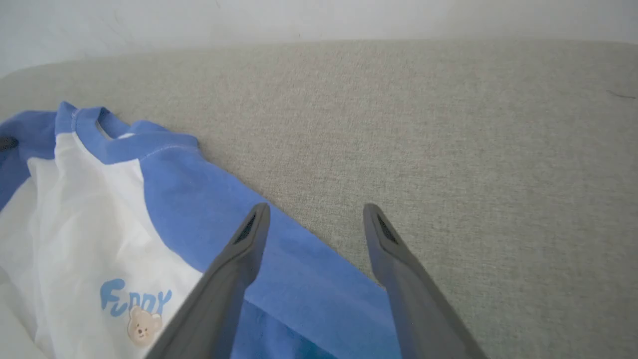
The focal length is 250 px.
Quick one: depth of pixel (x=66, y=111)? [centimeters] Answer in JSON. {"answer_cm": 24.3}
What distance separates pixel (x=249, y=118) from pixel (x=66, y=111)? [centimeters] Answer in JSON. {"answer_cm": 19.4}
Is pixel (x=249, y=118) less than 10 centimeters from the camera? Answer in JSON. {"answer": false}
How much distance separates the camera from pixel (x=118, y=233)? [centimeters] Answer in JSON. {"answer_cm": 19.0}
In this picture, how far from the camera is pixel (x=578, y=183)? [centimeters] Answer in JSON. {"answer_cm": 16.5}
does pixel (x=406, y=179) sit further than 30 centimeters away from the lens
Answer in JSON. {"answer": false}
How far off is pixel (x=81, y=313) from pixel (x=406, y=179)? [centimeters] Answer in JSON. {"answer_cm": 24.9}
Report the depth value at pixel (x=81, y=313). [centimeters] Answer in JSON. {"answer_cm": 16.2}
